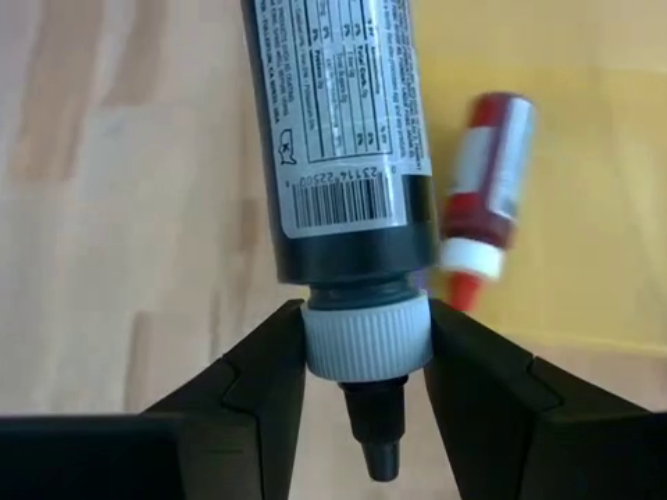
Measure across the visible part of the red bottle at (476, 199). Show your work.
Physical size ≈ 3.3 cm
Opposite edges: (449, 194), (517, 208)
Size in pixels = √((517 − 449)² + (208 − 194)²) = 69 px
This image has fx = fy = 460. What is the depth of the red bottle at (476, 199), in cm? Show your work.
Distance = focal length × physical size / size in pixels = 460 × 3.3 / 69 = 22.0 cm
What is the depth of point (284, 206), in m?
0.08
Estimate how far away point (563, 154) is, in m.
0.26
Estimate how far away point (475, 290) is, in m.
0.22
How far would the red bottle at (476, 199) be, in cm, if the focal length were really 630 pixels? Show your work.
Distance = focal length × physical size / size in pixels = 630 × 3.3 / 69 = 30.1 cm
